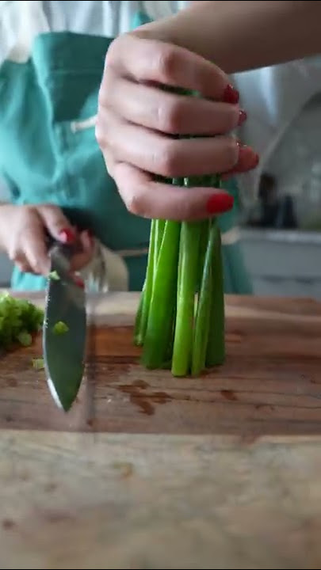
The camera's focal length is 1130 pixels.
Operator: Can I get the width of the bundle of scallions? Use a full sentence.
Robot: The width across the bundle of scallions works out to 4.7 cm.
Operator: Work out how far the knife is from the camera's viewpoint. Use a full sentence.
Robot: In camera coordinates, the knife has a depth of 67.8 cm.
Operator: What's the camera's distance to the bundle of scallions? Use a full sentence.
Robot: The camera sees the bundle of scallions at a depth of 65.2 cm.
